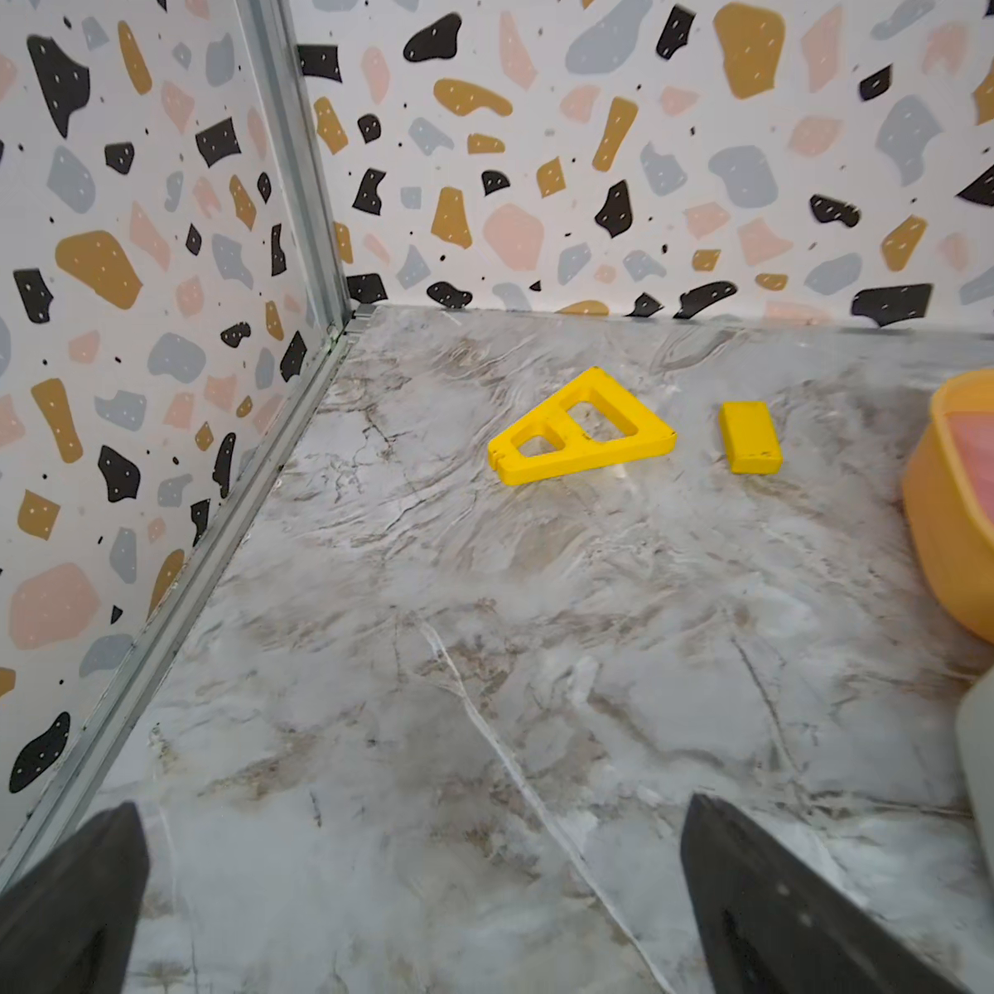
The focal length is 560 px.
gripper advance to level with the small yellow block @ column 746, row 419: 32.7 cm
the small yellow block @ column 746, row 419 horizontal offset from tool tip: Right: 24.0 cm
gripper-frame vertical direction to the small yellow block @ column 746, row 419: Down
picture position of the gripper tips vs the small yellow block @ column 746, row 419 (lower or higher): Lower
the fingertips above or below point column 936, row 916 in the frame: Above
